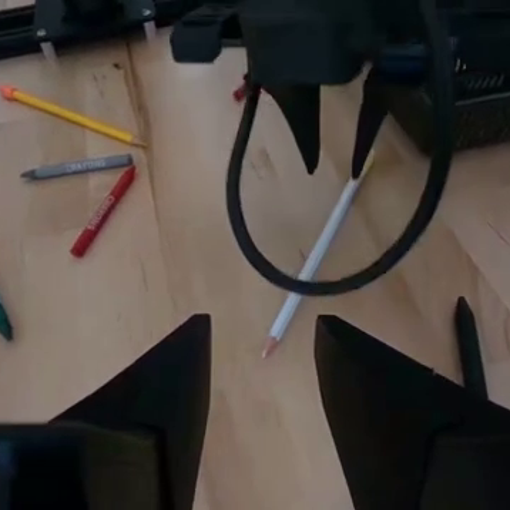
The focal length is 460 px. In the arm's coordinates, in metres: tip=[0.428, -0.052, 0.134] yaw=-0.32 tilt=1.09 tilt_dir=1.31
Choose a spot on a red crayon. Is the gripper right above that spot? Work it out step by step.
Red crayon: pixel (101, 212)
Spot straight below the gripper: (286, 501)
Error right in the picture ~ -0.114 m
Error up in the picture ~ 0.185 m
Picture right, in the arm's axes = (cos(yaw), sin(yaw)) = (cos(-0.32), sin(-0.32)) = (0.949, -0.315)
Picture up, in the arm's axes = (-sin(yaw), cos(yaw)) = (0.315, 0.949)
Move = error right * picture right + error up * picture up = -0.114 * (0.949, -0.315) + 0.185 * (0.315, 0.949) = (-0.050, 0.211) m
Goal = tip + move = (0.428, -0.052) + (-0.050, 0.211) = (0.378, 0.159) m
Distance to move = sqrt((-0.050)**2 + 0.211**2) = 0.217 m
Lined up (within 0.02 m)? 0.217 >= 0.02, so no
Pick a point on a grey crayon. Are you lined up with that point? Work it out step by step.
Grey crayon: pixel (77, 165)
Spot straight below the gripper: (286, 501)
Error right in the picture ~ -0.143 m
Error up in the picture ~ 0.238 m
Picture right, in the arm's axes = (cos(yaw), sin(yaw)) = (cos(-0.32), sin(-0.32)) = (0.949, -0.315)
Picture up, in the arm's axes = (-sin(yaw), cos(yaw)) = (0.315, 0.949)
Move = error right * picture right + error up * picture up = -0.143 * (0.949, -0.315) + 0.238 * (0.315, 0.949) = (-0.061, 0.271) m
Goal = tip + move = (0.428, -0.052) + (-0.061, 0.271) = (0.367, 0.219) m
Distance to move = sqrt((-0.061)**2 + 0.271**2) = 0.278 m
Lined up (within 0.02 m)? 0.278 >= 0.02, so no
